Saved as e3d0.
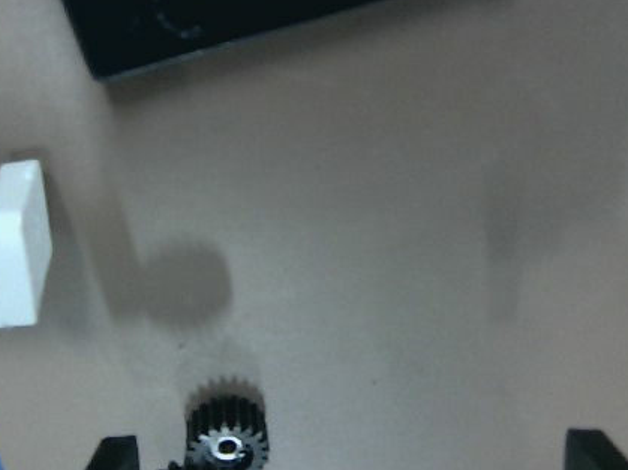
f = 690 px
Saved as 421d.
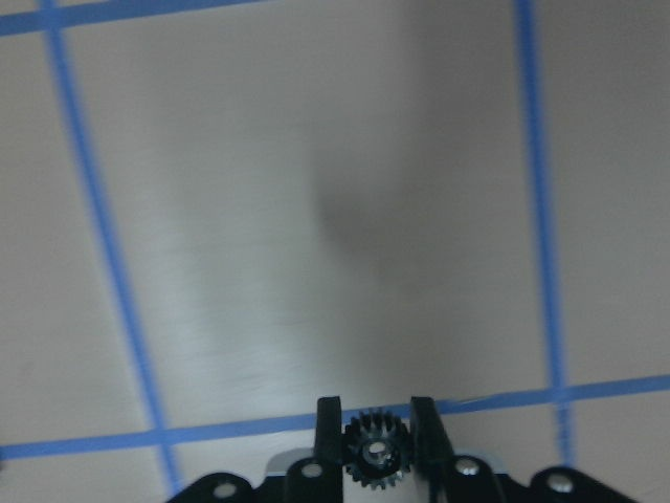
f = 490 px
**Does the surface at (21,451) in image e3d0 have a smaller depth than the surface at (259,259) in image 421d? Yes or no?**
Yes.

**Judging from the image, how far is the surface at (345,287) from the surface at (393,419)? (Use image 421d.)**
~0.126 m.

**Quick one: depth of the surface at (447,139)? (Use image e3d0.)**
~0.161 m.

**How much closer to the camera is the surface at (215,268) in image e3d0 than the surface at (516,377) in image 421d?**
0.119 m.

